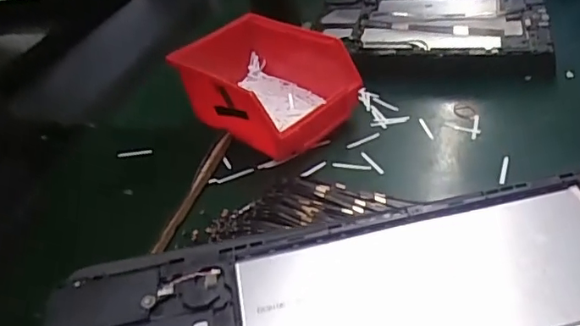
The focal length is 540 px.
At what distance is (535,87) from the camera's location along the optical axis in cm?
49.5

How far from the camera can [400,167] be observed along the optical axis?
0.43 metres

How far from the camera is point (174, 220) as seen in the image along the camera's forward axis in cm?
40.6

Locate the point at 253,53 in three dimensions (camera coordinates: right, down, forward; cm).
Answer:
(-3.7, -11.2, 55.0)

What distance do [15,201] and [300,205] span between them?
0.21 meters

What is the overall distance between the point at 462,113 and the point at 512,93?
0.06 metres

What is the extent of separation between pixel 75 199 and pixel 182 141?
109 mm

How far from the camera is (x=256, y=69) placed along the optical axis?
1.809ft

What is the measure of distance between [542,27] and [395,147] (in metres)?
0.20

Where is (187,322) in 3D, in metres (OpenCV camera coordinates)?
(-0.034, 0.053, 0.177)

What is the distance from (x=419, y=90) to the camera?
510mm

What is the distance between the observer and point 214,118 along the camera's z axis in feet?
1.63

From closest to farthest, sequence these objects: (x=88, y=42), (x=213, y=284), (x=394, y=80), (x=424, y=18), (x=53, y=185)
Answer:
(x=213, y=284) → (x=53, y=185) → (x=394, y=80) → (x=424, y=18) → (x=88, y=42)

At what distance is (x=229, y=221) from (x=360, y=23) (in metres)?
0.30

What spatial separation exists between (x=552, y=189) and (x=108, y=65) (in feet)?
3.21

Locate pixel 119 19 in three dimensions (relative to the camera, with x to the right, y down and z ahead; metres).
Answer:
(-0.311, -0.263, 0.984)

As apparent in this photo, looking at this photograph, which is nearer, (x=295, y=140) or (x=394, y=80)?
(x=295, y=140)

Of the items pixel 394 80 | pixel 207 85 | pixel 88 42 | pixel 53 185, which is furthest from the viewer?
pixel 88 42

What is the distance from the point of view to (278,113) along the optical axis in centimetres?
48.4

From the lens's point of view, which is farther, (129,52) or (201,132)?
(129,52)

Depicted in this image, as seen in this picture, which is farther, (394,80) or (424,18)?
(424,18)

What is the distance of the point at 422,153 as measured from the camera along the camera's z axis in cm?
44.2

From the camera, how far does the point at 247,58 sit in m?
0.54
